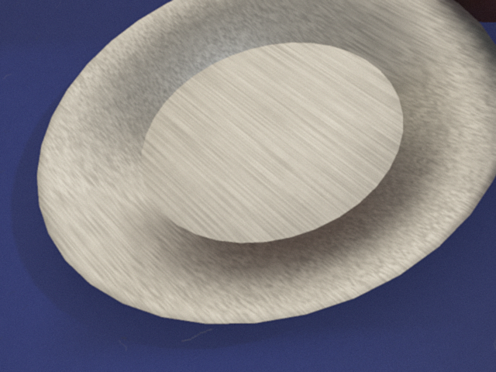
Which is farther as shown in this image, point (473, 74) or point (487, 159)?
point (473, 74)

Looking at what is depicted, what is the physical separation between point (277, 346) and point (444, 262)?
0.245 feet

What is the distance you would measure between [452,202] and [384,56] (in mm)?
104

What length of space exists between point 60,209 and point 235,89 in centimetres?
10.7

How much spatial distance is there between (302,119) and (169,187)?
0.233ft

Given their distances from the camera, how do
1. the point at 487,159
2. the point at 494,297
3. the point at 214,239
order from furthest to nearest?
the point at 214,239 > the point at 487,159 > the point at 494,297

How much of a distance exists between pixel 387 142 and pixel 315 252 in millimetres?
69

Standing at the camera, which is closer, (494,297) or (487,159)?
(494,297)

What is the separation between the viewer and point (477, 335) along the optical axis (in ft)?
1.01

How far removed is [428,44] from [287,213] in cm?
11.0

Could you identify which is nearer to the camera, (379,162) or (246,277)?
(246,277)

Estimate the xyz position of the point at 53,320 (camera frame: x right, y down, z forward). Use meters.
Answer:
(-0.085, 0.058, 0.360)

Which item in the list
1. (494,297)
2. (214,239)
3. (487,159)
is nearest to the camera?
(494,297)

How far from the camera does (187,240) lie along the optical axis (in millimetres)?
363

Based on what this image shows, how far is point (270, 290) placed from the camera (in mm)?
327

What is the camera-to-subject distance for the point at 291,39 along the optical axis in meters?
0.43

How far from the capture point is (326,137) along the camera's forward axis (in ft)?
1.26

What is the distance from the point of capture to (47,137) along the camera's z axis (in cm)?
41.0

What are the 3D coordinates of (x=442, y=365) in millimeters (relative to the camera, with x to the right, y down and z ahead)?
(72, 66, 305)

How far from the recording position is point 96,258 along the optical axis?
35.6 cm

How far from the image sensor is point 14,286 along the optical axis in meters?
0.38

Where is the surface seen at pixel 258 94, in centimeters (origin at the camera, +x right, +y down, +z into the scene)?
(0.5, -4.5, 41.4)

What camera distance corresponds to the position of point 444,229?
1.053 ft
